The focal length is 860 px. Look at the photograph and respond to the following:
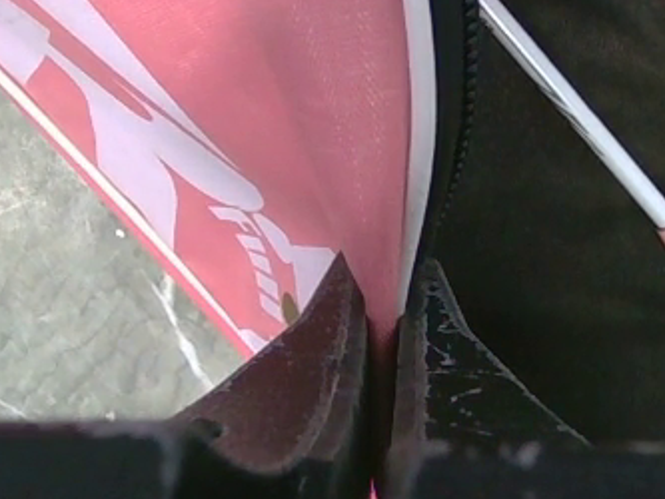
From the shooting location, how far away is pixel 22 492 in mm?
36

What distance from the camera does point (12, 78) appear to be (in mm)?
251

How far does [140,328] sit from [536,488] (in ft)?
0.847

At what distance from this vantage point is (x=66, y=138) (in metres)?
0.258

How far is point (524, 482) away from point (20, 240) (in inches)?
10.16

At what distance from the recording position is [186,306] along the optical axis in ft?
0.921

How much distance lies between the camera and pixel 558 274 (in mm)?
274

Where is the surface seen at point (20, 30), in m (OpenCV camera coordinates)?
(-0.083, -0.059, 0.237)

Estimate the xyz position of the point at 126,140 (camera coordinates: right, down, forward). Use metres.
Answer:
(-0.057, -0.031, 0.248)

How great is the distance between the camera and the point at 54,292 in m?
0.277

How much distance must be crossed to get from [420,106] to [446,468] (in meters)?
0.080

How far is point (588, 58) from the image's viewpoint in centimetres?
25.2

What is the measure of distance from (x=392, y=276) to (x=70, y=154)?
0.536 feet

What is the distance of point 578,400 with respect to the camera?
28.7cm

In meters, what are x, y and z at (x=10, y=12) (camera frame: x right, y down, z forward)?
(-0.084, -0.063, 0.234)

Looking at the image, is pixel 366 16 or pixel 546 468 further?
pixel 366 16

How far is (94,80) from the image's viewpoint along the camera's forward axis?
0.778 feet

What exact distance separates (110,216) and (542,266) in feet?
0.441

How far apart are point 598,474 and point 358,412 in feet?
0.168
